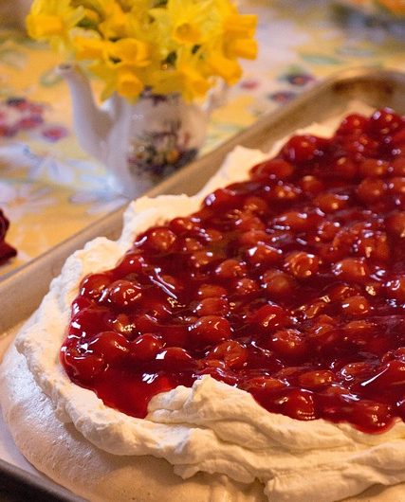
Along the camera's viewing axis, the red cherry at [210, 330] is 73 cm out.
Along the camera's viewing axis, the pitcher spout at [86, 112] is 90 cm out.
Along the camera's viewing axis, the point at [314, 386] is 70 cm out.
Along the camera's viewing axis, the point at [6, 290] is 79 cm out.
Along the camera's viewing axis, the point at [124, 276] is 77 cm out.
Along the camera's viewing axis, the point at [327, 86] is 101 cm out.
